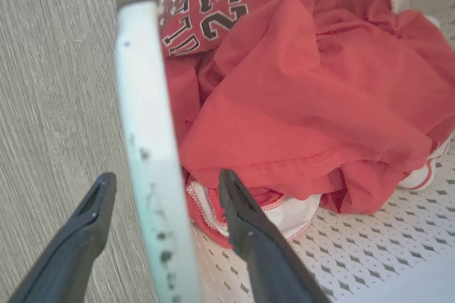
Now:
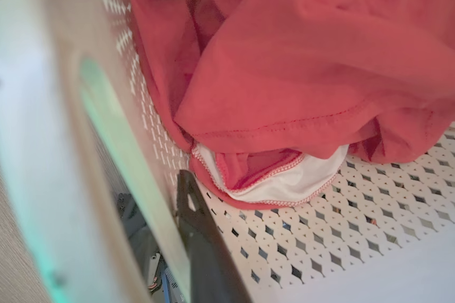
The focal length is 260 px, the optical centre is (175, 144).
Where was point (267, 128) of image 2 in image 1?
moved
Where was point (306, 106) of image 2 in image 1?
moved
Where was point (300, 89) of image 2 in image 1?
moved
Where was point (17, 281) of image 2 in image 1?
out of view
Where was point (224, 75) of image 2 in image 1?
moved
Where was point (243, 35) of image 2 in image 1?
moved
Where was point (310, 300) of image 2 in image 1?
out of view
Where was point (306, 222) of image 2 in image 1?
out of view
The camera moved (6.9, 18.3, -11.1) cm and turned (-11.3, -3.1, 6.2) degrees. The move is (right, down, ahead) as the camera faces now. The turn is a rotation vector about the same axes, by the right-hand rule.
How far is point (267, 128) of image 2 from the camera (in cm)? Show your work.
Match in image 1: it moved, so can't triangulate
Depth by eye ≈ 14.0 cm
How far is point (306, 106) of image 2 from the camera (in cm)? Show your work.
Match in image 1: it moved, so can't triangulate
Depth by eye ≈ 13.5 cm
